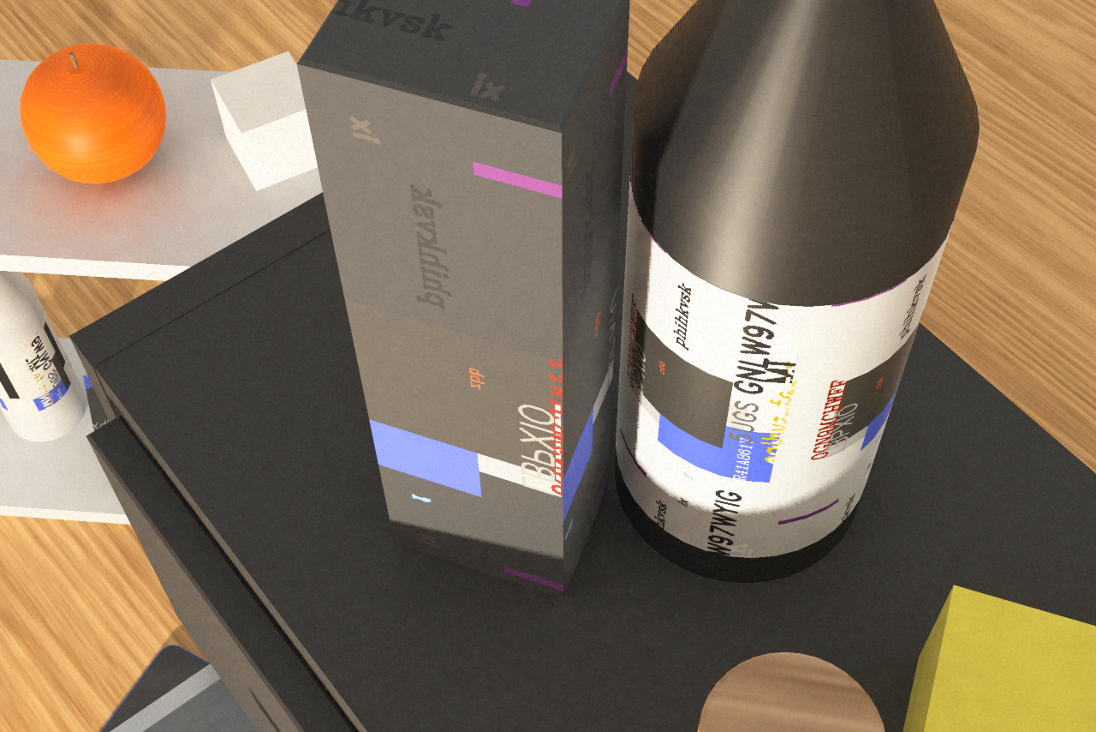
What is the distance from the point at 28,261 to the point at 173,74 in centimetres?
15.8

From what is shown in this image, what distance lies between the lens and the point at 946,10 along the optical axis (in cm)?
140.8

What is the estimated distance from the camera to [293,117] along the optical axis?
0.83 meters

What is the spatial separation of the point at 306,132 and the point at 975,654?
1.949 ft

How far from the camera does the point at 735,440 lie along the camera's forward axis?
0.34 meters

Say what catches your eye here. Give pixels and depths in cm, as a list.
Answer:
- box (479, 261): 28.6 cm

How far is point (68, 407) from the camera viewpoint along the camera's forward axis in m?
1.11

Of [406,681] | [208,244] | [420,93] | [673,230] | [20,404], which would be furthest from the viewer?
[20,404]

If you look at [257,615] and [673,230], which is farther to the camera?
[257,615]

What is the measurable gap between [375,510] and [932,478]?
15.7cm

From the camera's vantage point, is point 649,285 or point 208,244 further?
point 208,244

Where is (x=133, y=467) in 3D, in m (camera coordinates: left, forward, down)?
(0.124, 0.440, 0.030)

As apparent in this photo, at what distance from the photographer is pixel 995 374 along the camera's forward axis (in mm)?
1170

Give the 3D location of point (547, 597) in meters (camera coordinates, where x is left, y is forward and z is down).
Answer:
(0.000, 0.397, 0.062)

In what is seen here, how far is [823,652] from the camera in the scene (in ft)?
1.27

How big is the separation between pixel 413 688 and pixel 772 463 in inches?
4.43

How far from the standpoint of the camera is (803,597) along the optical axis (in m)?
0.40

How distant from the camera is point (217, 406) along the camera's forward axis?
433 mm
